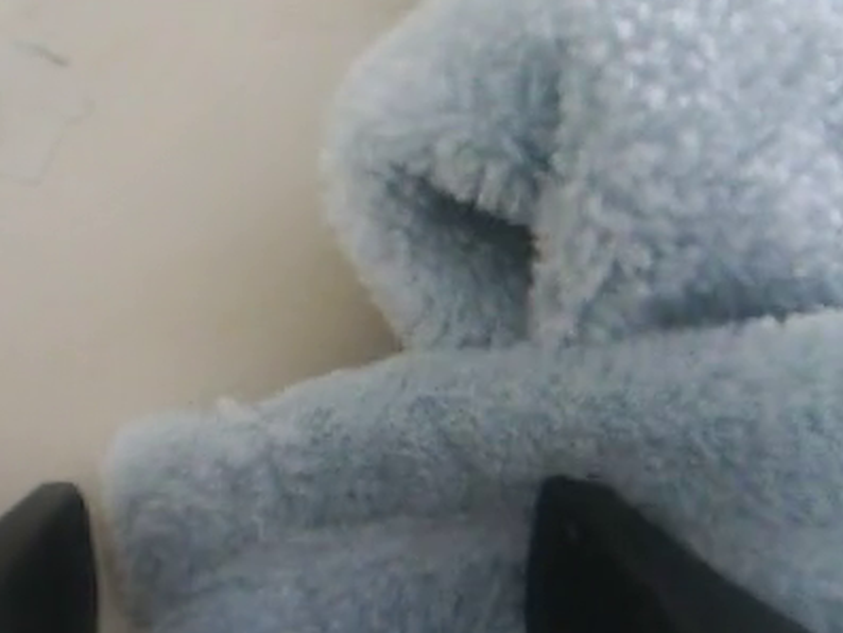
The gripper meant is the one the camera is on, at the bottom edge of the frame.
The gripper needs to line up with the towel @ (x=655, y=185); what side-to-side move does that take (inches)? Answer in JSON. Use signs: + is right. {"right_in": 1.2}
